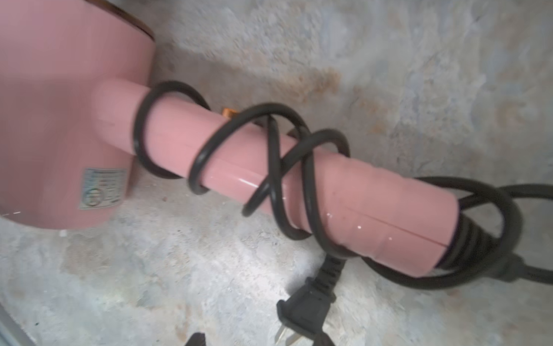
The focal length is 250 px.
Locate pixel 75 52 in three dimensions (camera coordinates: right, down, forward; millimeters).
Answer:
(-93, -51, 115)

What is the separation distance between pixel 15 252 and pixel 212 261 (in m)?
0.230

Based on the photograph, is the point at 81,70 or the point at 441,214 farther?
the point at 81,70

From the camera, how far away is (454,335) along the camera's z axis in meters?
0.125

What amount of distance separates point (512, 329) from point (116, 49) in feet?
0.749

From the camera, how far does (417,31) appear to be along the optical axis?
130mm

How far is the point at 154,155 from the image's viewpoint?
0.372 feet

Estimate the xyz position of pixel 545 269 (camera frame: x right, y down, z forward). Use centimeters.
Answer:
(11.9, 4.0, 11.7)

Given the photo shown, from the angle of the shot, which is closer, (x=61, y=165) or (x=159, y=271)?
(x=61, y=165)

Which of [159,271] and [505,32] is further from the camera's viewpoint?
[159,271]

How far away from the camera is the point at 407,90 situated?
131mm

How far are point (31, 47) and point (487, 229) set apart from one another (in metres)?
0.222

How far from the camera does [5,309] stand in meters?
0.238

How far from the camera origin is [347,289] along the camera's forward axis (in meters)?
0.139

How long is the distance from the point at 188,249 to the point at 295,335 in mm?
89

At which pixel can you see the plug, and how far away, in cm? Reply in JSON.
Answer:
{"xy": [302, 313], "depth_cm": 12.4}

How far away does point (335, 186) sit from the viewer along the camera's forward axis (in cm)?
9.4

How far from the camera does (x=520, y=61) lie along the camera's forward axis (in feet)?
0.394
